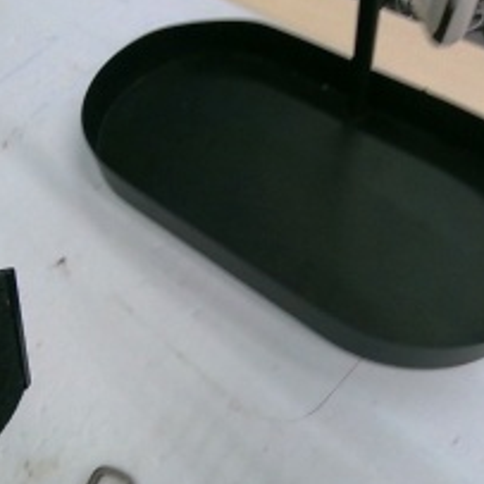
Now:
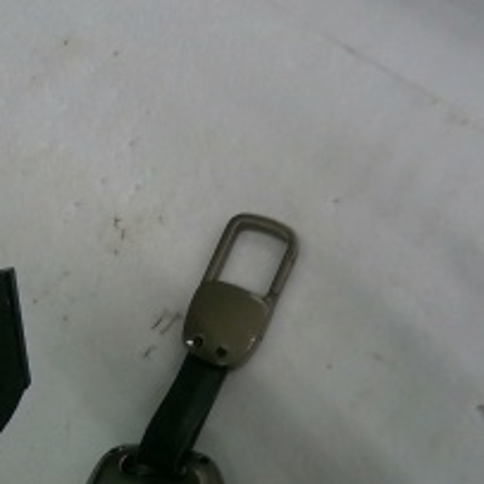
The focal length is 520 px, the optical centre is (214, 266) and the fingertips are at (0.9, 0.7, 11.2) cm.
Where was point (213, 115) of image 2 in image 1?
[94, 393]
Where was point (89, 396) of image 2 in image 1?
out of view
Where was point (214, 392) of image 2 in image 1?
out of view
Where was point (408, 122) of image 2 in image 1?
[207, 406]
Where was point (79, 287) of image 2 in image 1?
out of view
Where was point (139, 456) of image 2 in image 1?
out of view
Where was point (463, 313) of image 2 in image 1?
out of view
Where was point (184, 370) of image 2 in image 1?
out of view
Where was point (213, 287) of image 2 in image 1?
out of view
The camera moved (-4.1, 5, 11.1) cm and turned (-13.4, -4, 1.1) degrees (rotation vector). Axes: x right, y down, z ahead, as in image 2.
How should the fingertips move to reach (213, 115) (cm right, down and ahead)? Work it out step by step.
Same point in image 1: (94, 393)
Lens distortion: small
Corrected for the turn = (94, 393) rotated by (13.4, 4, -1.1) degrees = (136, 270)
Disparity in y = 270 − 115 = 155 px
Pixels from centre = 270 − 266 = 4 px
Depth = (focal length × move down − pixels from centre × move ahead) ÷ disparity = (520 × 5 − 4 × 11.1) ÷ 155 = (2600 − 44.4) ÷ 155 = 2555.6 ÷ 155 = 16.5 cm
Right of the camera = (x − centre x) × depth ÷ focal length = (213 − 214) × 16.5 ÷ 520 = 0.0 cm
Down from the camera = (y − centre y) × depth ÷ focal length = (115 − 266) × 16.5 ÷ 520 = -4.8 cm
From the fingertips = (right, down, depth) − fingertips = (0.0, -4.8, 16.5) − (0.9, 0.7, 11.2) = (-0.9, -5.5, 5.3) cm
Between the fingers? no
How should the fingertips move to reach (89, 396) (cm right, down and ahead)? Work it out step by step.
Same point in image 1: out of view, so can't triangulate
Depth by eye ≈ 14.2 cm
Right of the camera = (x − centre x) × depth ÷ focal length = (89 − 214) × 14.2 ÷ 520 = -3.4 cm
Down from the camera = (y − centre y) × depth ÷ focal length = (396 − 266) × 14.2 ÷ 520 = 3.5 cm
From the fingertips = (right, down, depth) − fingertips = (-3.4, 3.5, 14.2) − (0.9, 0.7, 11.2) = (-4.3, 2.8, 3.0) cm
Between the fingers? no
